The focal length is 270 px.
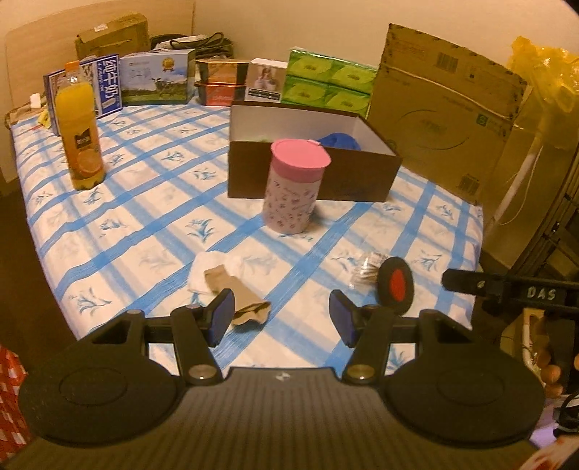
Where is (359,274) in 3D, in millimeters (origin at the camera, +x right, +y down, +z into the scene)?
(112, 65, 378)

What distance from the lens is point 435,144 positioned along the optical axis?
0.606 metres

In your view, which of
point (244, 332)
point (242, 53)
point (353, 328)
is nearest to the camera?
point (353, 328)

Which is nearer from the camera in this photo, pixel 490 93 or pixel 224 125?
pixel 490 93

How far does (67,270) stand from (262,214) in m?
0.340

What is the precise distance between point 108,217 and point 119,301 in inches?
7.09

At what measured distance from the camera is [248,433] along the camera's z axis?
4.1 centimetres

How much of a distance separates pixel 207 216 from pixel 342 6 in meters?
1.210

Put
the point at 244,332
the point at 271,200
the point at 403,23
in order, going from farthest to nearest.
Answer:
the point at 403,23
the point at 271,200
the point at 244,332

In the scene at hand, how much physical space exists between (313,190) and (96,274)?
0.347 meters

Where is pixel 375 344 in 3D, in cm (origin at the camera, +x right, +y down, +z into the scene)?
(2.8, 3.4, 7.3)

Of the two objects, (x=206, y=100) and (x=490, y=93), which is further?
(x=206, y=100)

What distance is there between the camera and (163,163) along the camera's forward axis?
54.3 centimetres

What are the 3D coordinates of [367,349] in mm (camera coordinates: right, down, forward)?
(25, 35, 70)

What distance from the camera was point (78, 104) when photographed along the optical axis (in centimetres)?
34.8

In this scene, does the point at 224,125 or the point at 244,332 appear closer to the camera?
the point at 244,332

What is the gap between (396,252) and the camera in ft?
1.451

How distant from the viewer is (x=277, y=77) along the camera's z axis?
0.728 m

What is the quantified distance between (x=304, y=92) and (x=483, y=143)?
0.516 m

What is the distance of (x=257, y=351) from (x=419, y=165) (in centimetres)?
64.0

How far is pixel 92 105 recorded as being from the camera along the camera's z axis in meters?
0.378

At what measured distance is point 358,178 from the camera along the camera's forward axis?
497 mm

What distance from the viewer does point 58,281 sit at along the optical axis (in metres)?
0.295
